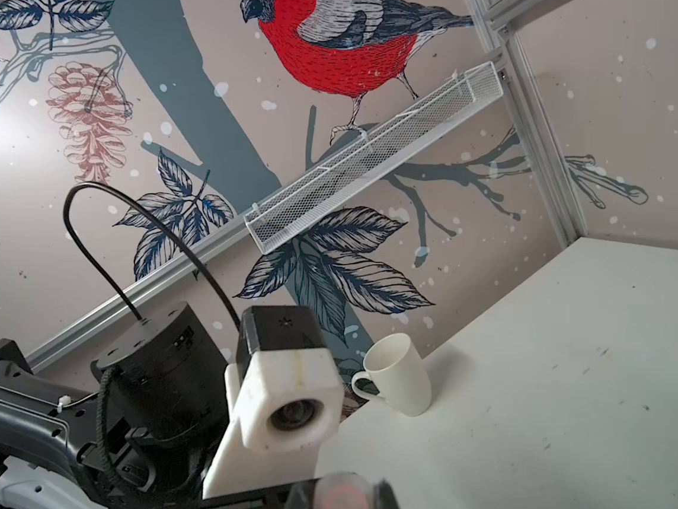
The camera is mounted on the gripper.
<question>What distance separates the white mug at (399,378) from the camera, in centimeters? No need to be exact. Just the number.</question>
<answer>58</answer>
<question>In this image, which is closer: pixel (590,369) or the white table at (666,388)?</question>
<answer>white table at (666,388)</answer>
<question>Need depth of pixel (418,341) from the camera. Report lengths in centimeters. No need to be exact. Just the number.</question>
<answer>79</answer>
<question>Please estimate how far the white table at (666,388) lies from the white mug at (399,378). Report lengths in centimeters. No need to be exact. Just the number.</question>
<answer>31</answer>
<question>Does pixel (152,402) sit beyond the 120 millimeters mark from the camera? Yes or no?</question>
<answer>yes</answer>
